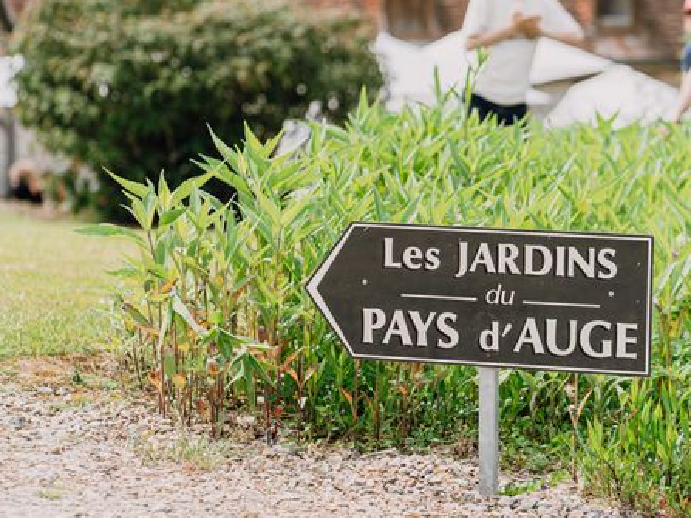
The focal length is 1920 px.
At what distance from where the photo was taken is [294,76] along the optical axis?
1941 cm

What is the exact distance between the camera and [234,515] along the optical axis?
6167 millimetres

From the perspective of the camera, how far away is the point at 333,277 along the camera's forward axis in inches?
270

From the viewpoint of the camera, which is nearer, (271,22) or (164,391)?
(164,391)

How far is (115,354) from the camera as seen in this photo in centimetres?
822

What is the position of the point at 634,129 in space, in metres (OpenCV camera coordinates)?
(1.59, -0.71, 10.54)

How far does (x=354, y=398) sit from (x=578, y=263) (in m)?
1.19

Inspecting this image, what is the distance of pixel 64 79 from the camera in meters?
19.0

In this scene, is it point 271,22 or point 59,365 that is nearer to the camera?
point 59,365

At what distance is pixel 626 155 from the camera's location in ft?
32.0

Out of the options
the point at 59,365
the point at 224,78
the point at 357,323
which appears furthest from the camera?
the point at 224,78

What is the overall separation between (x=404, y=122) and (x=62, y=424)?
3.14 meters

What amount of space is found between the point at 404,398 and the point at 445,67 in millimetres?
14748

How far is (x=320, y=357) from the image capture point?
24.5 ft

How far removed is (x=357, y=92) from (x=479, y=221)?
12.6m

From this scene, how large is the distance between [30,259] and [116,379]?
3.98 meters

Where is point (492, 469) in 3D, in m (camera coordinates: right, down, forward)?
(0.52, 0.74, 6.75)

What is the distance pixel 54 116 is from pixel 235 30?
1997 mm

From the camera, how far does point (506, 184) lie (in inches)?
352

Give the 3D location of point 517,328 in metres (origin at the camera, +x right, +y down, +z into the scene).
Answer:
(0.59, 0.24, 6.61)

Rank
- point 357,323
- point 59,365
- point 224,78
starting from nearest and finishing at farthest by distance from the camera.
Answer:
point 357,323
point 59,365
point 224,78

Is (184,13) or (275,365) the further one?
(184,13)

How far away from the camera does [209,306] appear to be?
7655 millimetres
